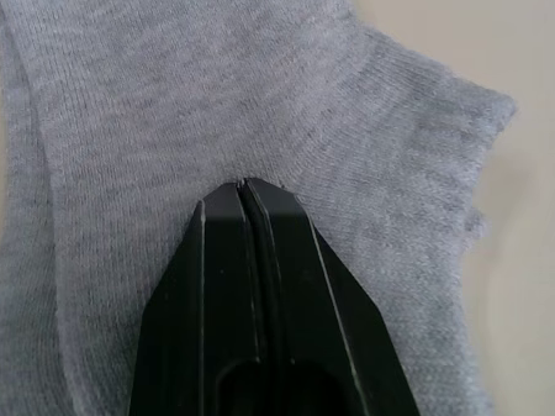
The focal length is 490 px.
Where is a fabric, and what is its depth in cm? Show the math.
Position in the image: (186, 52)
Edges: (8, 148), (488, 146)
Apparent span = √((488 − 8)² + (148 − 146)²) = 480 px
True span ≈ 9.5 cm
Depth = focal length × true span / apparent span = 490 × 9.5 / 480 = 9.7 cm
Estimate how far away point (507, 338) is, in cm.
8.1
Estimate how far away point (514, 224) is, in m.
0.089
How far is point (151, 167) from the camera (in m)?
0.095
